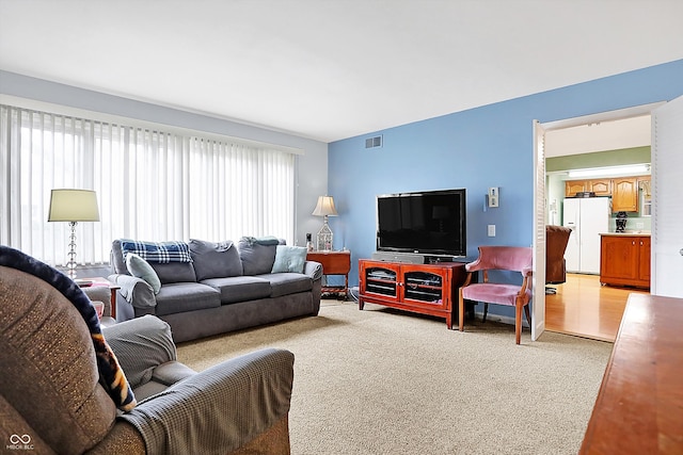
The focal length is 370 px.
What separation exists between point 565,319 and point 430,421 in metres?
3.05

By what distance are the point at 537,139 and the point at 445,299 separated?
181cm

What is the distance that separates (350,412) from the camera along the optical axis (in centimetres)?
208

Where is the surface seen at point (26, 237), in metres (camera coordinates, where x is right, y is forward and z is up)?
(-2.90, 3.44, -0.09)

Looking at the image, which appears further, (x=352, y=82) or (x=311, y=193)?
(x=311, y=193)

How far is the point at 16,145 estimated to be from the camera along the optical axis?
3.40 m

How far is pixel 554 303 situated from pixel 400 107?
3433 millimetres

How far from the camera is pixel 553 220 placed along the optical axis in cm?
845

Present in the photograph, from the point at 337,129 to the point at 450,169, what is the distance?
5.65 ft

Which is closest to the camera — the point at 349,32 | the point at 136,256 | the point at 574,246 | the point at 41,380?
the point at 41,380

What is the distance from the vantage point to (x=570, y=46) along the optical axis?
281 cm

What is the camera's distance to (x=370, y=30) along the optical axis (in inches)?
102

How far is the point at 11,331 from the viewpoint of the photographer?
69cm

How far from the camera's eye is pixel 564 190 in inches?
336

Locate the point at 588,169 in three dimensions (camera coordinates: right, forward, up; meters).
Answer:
(4.92, 7.46, 1.15)

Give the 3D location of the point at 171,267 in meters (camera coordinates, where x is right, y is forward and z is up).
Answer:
(-1.76, 3.87, -0.42)

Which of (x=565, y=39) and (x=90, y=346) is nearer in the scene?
(x=90, y=346)

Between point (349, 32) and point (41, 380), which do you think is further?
point (349, 32)

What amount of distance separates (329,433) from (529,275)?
8.21 feet

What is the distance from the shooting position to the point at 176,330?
327 cm

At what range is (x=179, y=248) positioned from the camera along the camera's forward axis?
3.98 meters

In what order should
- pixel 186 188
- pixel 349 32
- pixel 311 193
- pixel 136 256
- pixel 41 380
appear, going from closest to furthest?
pixel 41 380, pixel 349 32, pixel 136 256, pixel 186 188, pixel 311 193

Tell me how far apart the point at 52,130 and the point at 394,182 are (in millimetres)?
3857
